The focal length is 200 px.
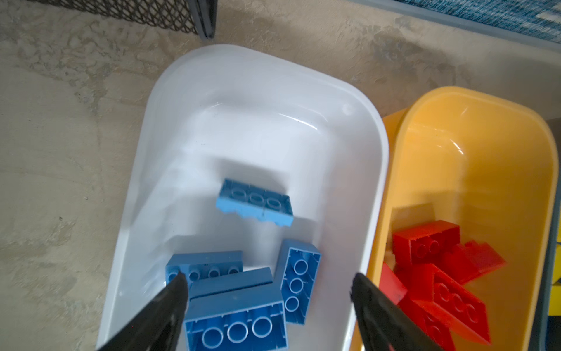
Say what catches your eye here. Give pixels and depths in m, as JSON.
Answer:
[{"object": "blue bricks", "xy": [237, 319], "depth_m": 0.126}, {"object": "white tub", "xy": [231, 50], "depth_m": 0.121}]

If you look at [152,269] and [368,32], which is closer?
[152,269]

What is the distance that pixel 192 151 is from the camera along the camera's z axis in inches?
6.97

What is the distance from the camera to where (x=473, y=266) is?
0.555ft

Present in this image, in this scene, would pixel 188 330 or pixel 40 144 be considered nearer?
pixel 188 330

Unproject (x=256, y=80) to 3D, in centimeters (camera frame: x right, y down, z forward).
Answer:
(-1.0, -6.2, 14.6)

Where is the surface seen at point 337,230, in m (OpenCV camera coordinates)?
(0.059, 0.050, 0.171)

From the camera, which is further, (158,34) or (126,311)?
(158,34)

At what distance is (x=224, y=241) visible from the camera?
0.188 metres

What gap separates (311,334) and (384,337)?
0.125 meters

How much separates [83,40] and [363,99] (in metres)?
0.232

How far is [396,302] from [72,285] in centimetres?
28.9

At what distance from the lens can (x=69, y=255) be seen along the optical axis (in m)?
0.170

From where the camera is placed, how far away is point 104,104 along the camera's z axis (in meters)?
0.170

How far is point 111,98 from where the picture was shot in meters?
0.171

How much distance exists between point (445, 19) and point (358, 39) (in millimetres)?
129

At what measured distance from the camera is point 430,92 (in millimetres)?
140

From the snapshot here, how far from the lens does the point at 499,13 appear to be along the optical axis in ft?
0.779
